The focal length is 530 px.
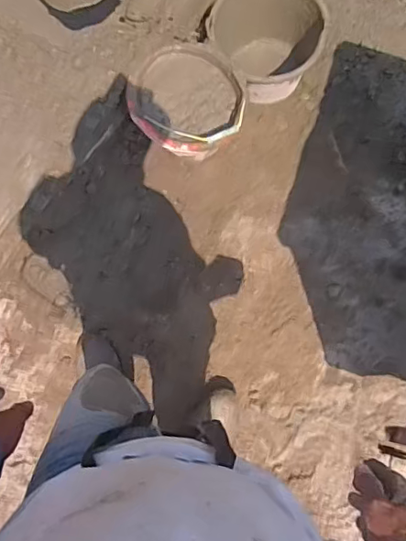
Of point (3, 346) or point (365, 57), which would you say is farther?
point (365, 57)

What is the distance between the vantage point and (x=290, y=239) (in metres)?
1.38

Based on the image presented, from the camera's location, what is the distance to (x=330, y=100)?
4.922 feet

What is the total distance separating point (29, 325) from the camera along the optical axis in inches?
52.22

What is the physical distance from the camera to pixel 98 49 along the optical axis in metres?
1.58

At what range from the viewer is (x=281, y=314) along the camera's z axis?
133.9 cm

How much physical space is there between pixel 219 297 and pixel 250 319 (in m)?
0.09

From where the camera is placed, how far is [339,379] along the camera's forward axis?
4.344ft

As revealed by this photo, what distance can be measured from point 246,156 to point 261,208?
0.15m

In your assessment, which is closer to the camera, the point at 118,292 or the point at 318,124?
the point at 118,292

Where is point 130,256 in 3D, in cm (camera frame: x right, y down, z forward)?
(-18.3, -3.6, 135.9)

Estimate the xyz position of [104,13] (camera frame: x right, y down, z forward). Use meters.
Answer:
(-0.305, -0.796, 1.621)

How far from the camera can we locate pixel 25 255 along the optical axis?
131.9 centimetres

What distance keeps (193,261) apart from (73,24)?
86.1 centimetres

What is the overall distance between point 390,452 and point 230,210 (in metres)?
0.70

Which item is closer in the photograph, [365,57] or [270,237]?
[270,237]

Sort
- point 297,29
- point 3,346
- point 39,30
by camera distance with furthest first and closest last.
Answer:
point 39,30 → point 297,29 → point 3,346

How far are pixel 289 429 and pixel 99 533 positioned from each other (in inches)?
40.77

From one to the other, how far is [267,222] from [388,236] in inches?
12.50

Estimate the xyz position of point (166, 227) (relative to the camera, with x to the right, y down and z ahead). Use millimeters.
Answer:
(-94, -112, 1373)

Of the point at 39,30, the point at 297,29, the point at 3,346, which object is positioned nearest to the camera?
the point at 3,346

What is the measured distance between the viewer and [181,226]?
1.37 metres

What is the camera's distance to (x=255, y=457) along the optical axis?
4.241 ft
